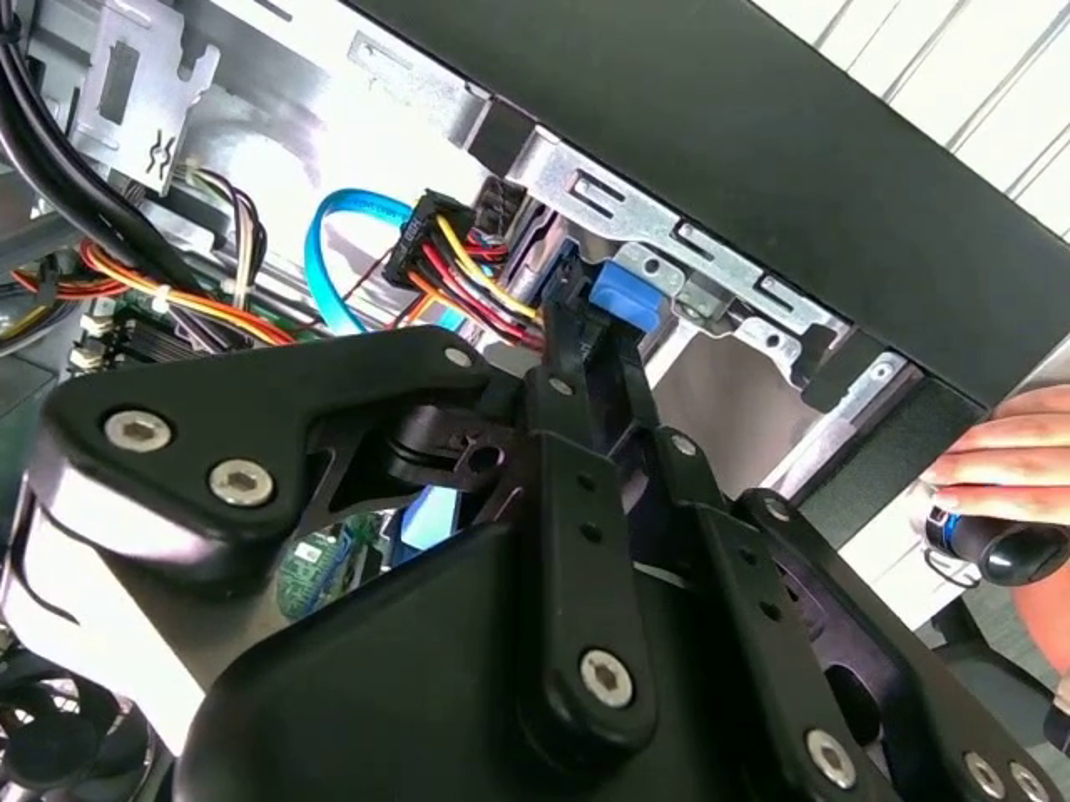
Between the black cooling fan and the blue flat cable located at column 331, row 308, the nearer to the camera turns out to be the blue flat cable.
